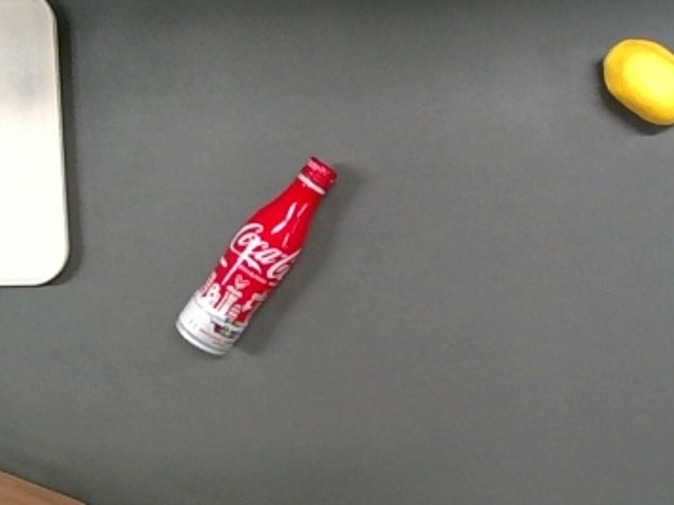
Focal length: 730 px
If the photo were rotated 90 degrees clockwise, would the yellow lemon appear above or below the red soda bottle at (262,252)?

Below

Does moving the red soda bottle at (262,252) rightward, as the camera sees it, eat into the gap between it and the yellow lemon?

Yes

